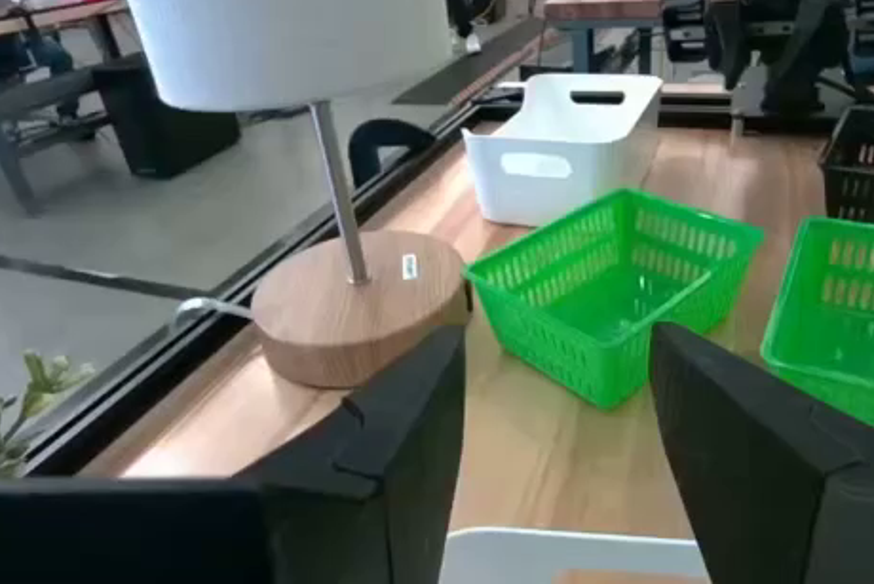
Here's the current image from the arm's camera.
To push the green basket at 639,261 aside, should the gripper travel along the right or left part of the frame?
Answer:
right
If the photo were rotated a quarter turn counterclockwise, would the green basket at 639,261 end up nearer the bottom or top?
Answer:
top
